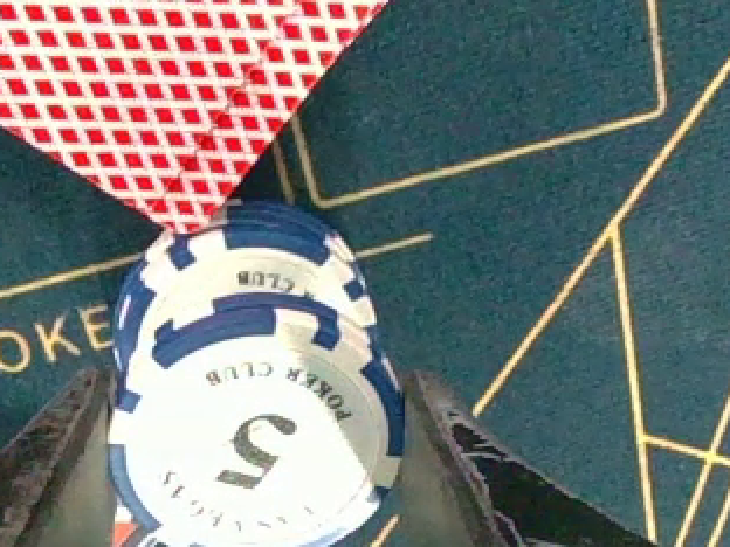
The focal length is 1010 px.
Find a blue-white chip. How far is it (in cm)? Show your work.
Location: (256, 428)
Edges: (111, 433), (401, 433)
Span in the image = 401 - 111 = 290 px
Actual span ≈ 3.9 cm
Distance from the camera = focal length · actual span / span in the image = 1010 · 3.9 / 290 = 13.6 cm
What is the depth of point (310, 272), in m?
0.145
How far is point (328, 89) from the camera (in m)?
0.158
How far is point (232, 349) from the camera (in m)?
0.129
